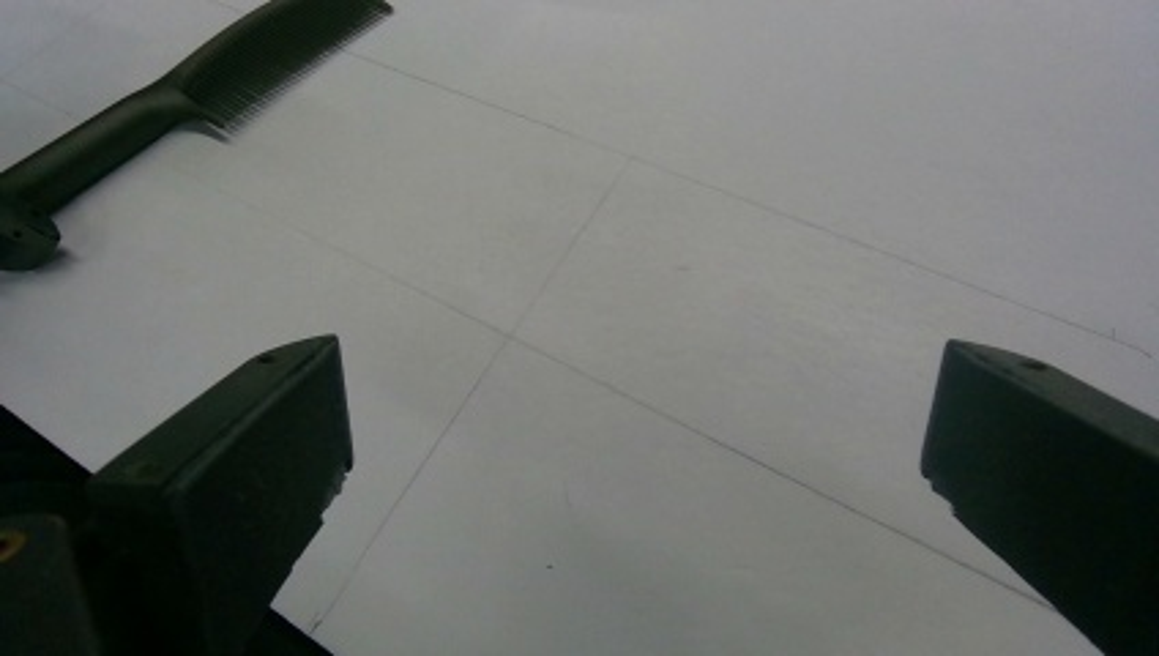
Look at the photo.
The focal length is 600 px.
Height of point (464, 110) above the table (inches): 0.0
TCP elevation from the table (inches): 3.3
